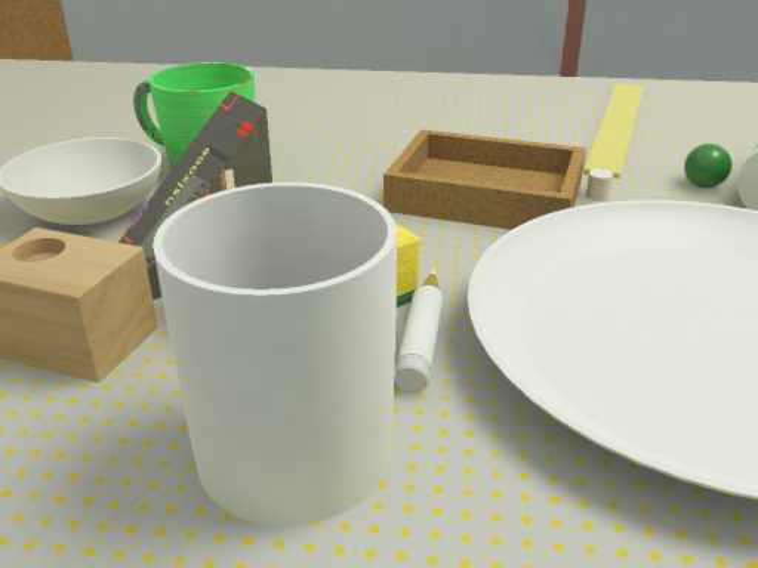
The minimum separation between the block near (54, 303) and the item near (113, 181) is 7cm.
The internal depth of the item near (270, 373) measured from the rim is 10cm.
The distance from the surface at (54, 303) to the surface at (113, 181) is 23cm.
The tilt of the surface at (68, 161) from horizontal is 60 deg.
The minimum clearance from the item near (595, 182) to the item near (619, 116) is 3cm.
